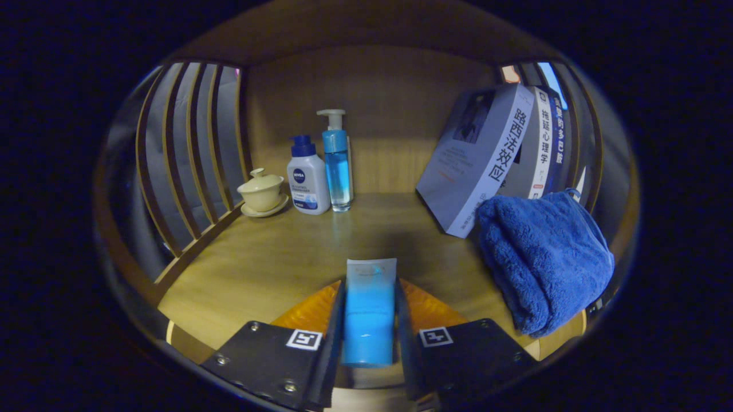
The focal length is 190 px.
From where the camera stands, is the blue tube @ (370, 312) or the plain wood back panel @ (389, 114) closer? The blue tube sits closer.
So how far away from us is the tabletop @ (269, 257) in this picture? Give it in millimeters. Somewhere near 194 millimeters.
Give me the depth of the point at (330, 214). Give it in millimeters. About 291 millimeters.
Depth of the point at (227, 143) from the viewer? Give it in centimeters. 24.8 centimeters or so.
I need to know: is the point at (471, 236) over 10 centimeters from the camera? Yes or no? yes
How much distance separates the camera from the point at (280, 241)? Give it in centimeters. Approximately 22.4 centimeters.
